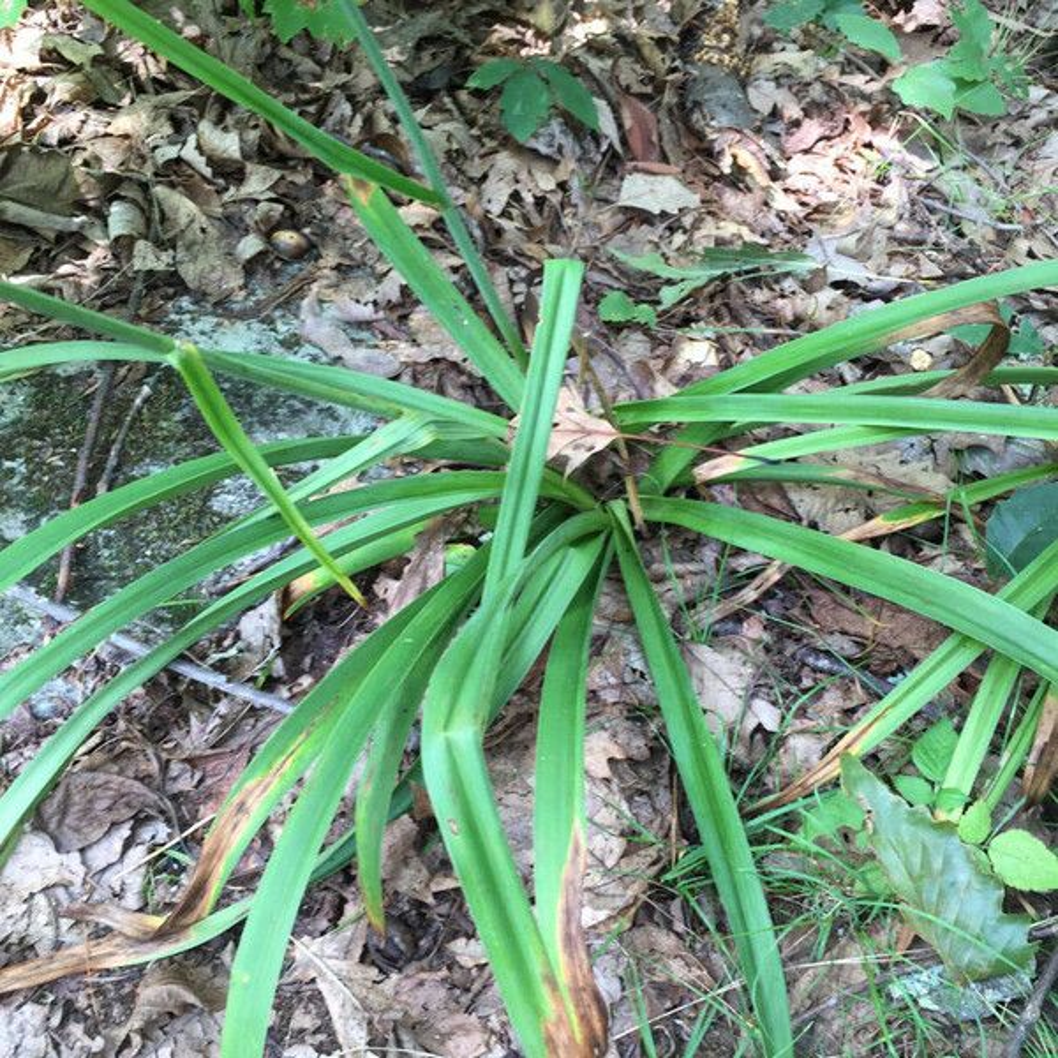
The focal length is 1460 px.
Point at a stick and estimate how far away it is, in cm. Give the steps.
Position in the image: (83, 473)
Edges: (57, 602), (106, 364)
Size in the image = √((106 − 57)² + (602 − 364)²) = 243 px
True size ≈ 14.3 cm
Depth = focal length × true size ÷ size in the image = 1460 × 14.3 ÷ 243 = 85.9 cm
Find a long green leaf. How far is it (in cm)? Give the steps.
Position in the image: (707, 803)
Edges: (618, 506), (787, 1051)
Size in the image = √((787 − 618)² + (1051 − 506)²) = 571 px
True size ≈ 27.8 cm
Depth = focal length × true size ÷ size in the image = 1460 × 27.8 ÷ 571 = 71.1 cm
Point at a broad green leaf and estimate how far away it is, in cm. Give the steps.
Position in the image: (312, 827)
Edges: (221, 1053), (464, 577)
Size in the image = √((464 − 221)² + (1053 − 577)²) = 534 px
True size ≈ 23.7 cm
Depth = focal length × true size ÷ size in the image = 1460 × 23.7 ÷ 534 = 64.8 cm
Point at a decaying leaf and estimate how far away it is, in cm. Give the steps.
Position in the image: (940, 884)
Edges: (843, 759), (1011, 972)
Size in the image = √((1011 − 843)² + (972 − 759)²) = 271 px
True size ≈ 12.7 cm
Depth = focal length × true size ÷ size in the image = 1460 × 12.7 ÷ 271 = 68.4 cm
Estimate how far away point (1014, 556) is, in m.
0.794
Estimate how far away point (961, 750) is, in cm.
73.7
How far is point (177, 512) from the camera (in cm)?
89.2
